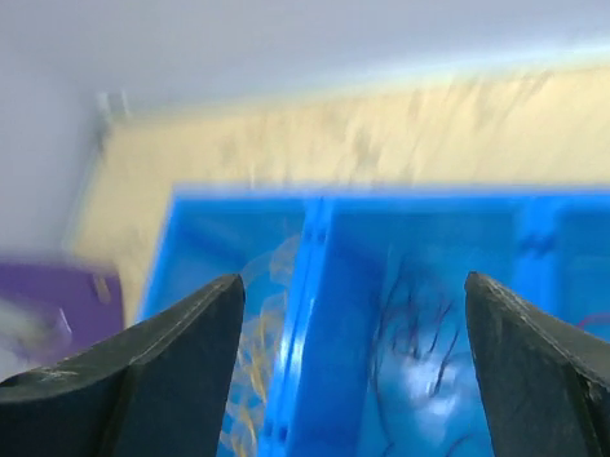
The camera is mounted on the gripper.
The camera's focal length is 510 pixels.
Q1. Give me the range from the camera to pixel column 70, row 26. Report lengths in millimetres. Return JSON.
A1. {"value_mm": 607}

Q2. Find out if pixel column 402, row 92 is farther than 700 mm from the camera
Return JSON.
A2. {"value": false}

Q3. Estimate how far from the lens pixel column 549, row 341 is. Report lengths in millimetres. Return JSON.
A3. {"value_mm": 88}

